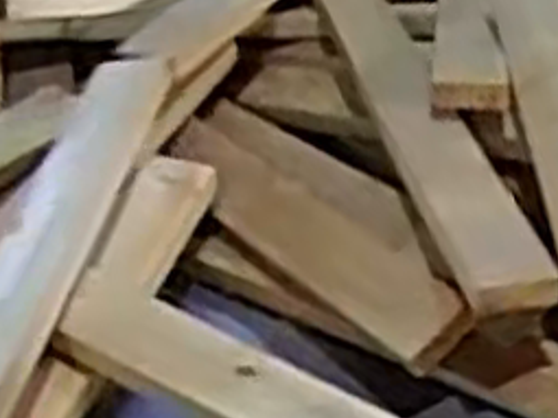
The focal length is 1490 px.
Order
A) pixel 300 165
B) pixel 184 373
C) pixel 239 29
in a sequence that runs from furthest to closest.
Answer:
1. pixel 239 29
2. pixel 300 165
3. pixel 184 373

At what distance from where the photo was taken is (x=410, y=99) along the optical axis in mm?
1038

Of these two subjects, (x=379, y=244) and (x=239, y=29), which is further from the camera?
(x=239, y=29)

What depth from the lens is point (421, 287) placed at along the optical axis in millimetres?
938

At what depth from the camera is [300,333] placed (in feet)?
3.175

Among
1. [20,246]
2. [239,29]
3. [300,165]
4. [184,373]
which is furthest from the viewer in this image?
[239,29]

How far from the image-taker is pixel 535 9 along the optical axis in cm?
114.1

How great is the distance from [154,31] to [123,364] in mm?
391

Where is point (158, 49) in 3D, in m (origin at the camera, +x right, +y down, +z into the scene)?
(-0.093, -0.125, 1.180)

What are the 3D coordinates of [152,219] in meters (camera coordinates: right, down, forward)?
(-0.084, 0.007, 1.009)

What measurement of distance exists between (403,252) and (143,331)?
7.16 inches

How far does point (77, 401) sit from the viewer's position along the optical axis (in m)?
0.892

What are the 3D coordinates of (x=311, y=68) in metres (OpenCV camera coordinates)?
(0.027, -0.113, 1.210)

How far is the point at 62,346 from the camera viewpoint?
35.62 inches

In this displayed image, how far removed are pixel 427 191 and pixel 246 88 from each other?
0.988 ft

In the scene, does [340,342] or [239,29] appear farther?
[239,29]

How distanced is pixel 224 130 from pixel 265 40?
118mm

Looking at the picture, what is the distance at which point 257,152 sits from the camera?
3.653ft

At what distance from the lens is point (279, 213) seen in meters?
1.024

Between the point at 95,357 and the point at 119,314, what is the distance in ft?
0.096

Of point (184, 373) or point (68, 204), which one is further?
point (68, 204)

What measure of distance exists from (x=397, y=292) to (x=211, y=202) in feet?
0.598

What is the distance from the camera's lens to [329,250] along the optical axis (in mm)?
979
